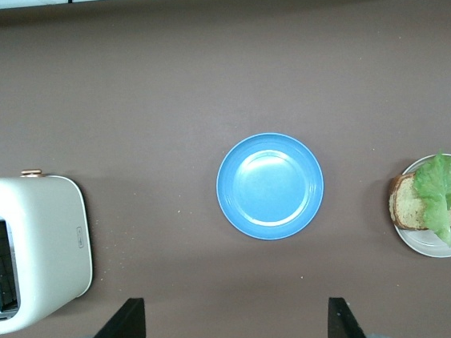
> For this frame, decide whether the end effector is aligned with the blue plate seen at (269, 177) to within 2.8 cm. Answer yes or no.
no
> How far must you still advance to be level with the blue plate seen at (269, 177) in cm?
Estimated 43.5 cm.
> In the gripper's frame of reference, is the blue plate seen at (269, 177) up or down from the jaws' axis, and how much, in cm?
Go 4.2 cm up.
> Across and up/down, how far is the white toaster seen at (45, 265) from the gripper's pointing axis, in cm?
It's 30.4 cm left and 7.9 cm down.
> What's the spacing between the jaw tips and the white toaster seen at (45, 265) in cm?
I'd put it at 42.3 cm.
